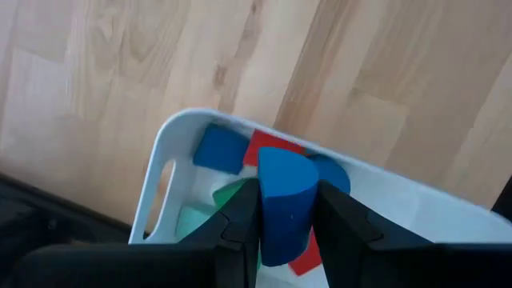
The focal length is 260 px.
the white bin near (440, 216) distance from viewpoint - 8.2 in.
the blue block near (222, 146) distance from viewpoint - 7.6 in.
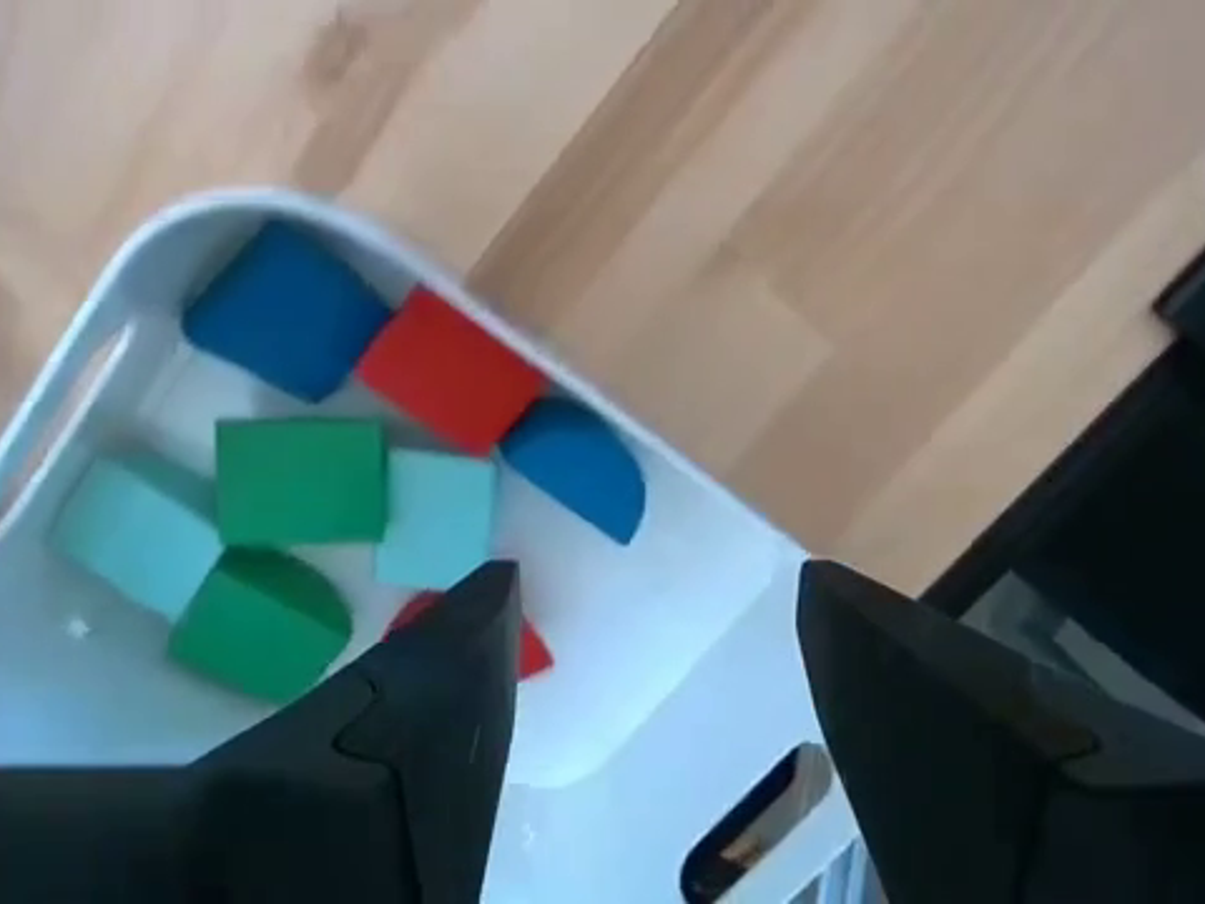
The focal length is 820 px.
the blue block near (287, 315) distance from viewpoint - 7.1 in.
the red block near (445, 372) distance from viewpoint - 7.5 in.
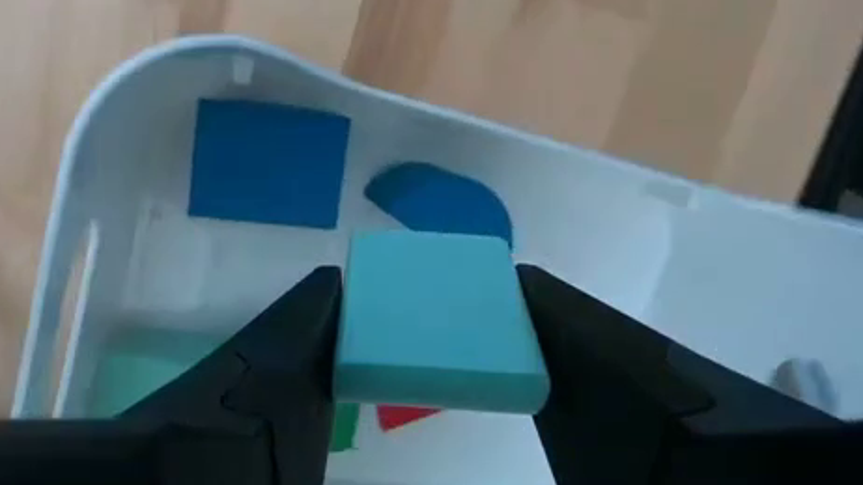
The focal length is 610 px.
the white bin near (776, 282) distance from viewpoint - 6.8 in.
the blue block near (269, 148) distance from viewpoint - 6.2 in.
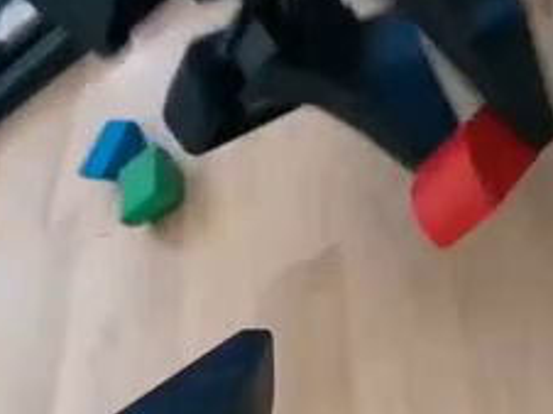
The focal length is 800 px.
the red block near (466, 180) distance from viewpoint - 8.0 in.
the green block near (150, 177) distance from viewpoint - 16.5 in.
